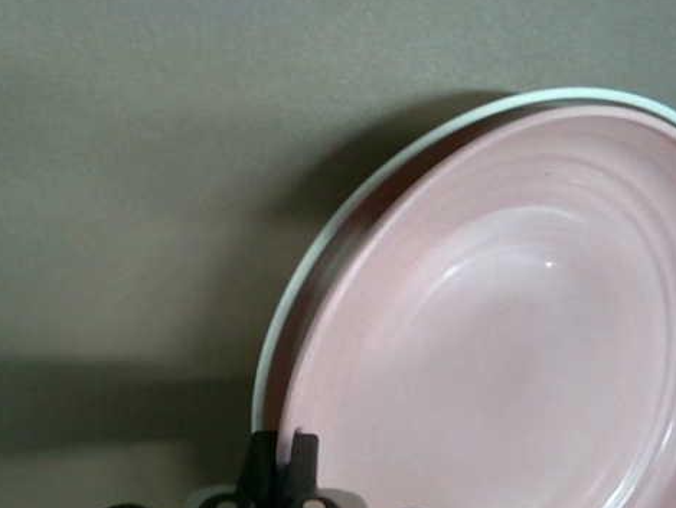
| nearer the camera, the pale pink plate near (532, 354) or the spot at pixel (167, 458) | the spot at pixel (167, 458) |
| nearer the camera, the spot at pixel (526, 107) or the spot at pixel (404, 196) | the spot at pixel (404, 196) |
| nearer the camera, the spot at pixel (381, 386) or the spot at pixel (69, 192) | the spot at pixel (69, 192) |
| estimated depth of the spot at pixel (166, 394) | 175 millimeters |
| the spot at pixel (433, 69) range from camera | 172 millimeters |
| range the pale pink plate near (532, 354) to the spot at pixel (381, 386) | 62 millimeters |
